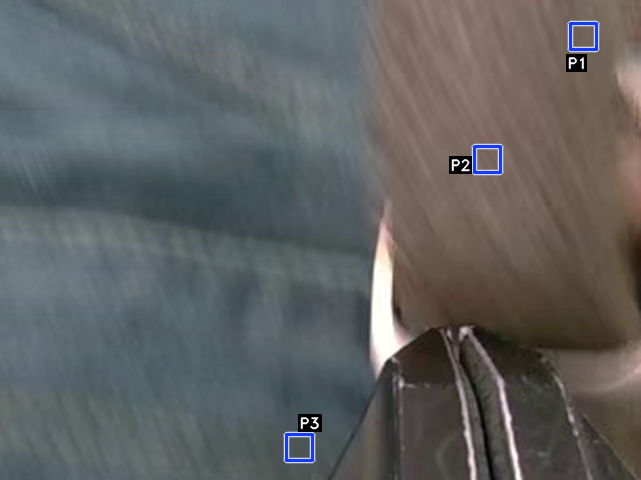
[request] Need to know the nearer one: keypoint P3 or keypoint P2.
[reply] Keypoint P2.
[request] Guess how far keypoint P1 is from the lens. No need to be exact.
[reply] 3 inches.
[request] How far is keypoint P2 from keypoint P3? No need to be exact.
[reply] 3 inches.
